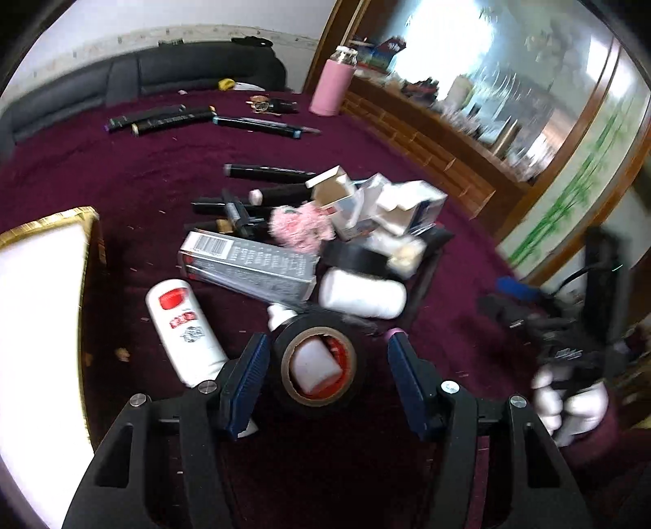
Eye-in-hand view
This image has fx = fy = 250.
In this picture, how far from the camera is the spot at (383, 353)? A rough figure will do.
I'd say 19 centimetres.
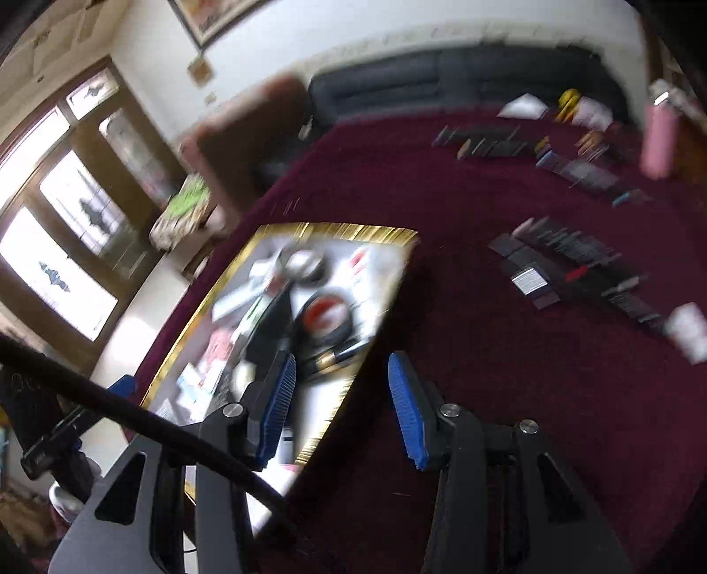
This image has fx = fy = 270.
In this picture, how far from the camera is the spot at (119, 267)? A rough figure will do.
I'd say 214 centimetres.
